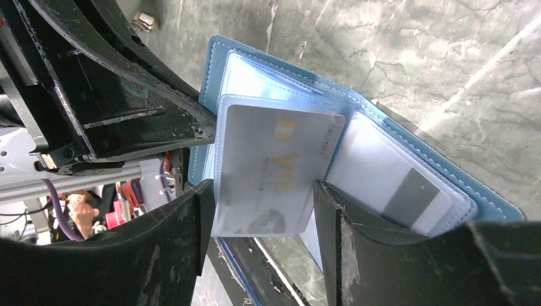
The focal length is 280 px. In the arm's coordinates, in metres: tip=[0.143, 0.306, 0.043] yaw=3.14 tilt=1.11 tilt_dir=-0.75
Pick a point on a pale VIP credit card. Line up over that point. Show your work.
Pale VIP credit card: at (275, 151)
Where the gripper would land: (264, 186)
Offset right in the picture ≈ 0.018 m
Offset up in the picture ≈ 0.022 m
Picture right, in the arm's axes = (cos(yaw), sin(yaw)) = (cos(3.14), sin(3.14)) = (-1.000, 0.002)
Picture up, in the arm's axes = (-sin(yaw), cos(yaw)) = (-0.002, -1.000)
Move = offset right × picture right + offset up × picture up = 0.018 × (-1.000, 0.002) + 0.022 × (-0.002, -1.000) = (-0.018, -0.022) m
Goal = tip + move = (0.143, 0.306) + (-0.018, -0.022) = (0.125, 0.284) m
Distance to move = √((-0.018)² + (-0.022)²) = 0.028 m
Lined up to begin with (within 0.02 m)? 0.028 ≥ 0.02, so no
